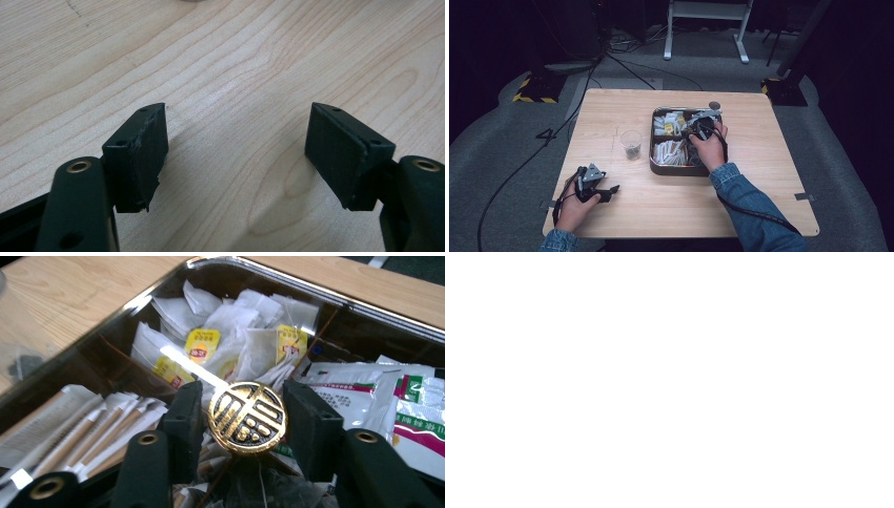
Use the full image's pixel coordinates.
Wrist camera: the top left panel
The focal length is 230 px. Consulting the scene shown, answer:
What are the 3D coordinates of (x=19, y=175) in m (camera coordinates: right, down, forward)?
(-0.088, 0.022, 0.098)

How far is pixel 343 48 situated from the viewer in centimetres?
13.3

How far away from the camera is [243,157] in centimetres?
10.3

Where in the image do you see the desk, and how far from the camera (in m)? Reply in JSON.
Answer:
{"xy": [236, 63], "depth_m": 0.127}

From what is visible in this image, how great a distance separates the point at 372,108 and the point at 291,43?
57mm

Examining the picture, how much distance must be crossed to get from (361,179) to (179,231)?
68 mm

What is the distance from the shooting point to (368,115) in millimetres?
114

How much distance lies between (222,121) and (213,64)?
0.116 ft

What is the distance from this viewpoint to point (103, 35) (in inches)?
5.31

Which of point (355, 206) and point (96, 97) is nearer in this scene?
point (355, 206)

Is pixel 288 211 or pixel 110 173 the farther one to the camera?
pixel 288 211

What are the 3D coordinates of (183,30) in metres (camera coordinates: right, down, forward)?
(-0.024, -0.058, 0.137)

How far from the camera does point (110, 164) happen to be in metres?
0.065

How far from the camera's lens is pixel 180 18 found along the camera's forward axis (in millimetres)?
142

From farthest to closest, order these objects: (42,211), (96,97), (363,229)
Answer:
(96,97), (363,229), (42,211)

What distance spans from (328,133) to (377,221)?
0.150 feet

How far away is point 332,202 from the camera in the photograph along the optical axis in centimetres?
9.5

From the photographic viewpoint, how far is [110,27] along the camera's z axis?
138 millimetres
